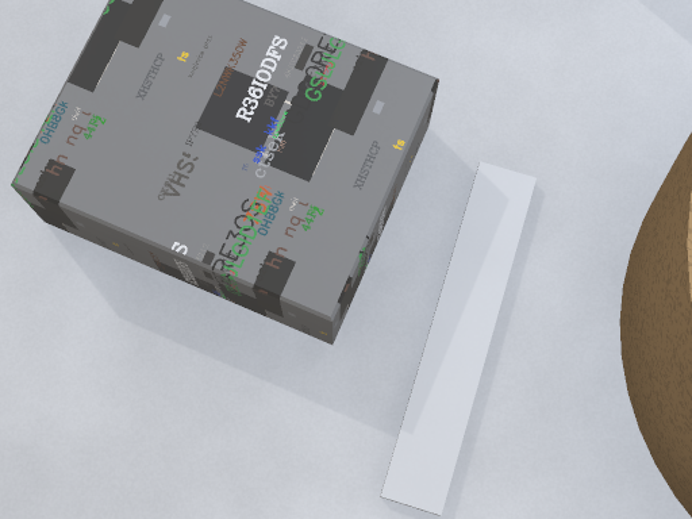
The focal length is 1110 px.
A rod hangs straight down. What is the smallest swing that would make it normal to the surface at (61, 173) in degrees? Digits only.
0
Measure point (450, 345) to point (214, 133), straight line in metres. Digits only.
0.079
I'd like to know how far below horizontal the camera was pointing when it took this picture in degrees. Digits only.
76
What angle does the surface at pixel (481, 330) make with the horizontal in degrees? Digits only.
0
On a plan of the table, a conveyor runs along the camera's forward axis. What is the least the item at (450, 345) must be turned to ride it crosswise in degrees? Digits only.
73
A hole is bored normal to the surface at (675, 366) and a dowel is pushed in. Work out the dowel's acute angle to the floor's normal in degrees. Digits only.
87
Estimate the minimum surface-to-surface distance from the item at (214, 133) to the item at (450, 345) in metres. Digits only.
0.016
